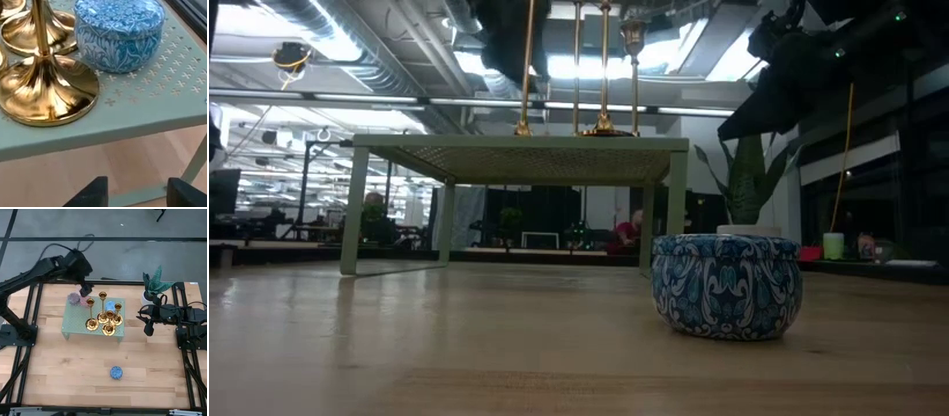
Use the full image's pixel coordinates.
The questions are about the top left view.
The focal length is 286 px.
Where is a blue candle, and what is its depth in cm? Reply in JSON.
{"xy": [119, 17], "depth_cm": 18.6}
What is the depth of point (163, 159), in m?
0.330
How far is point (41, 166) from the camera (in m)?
0.311
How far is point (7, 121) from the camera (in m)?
0.172
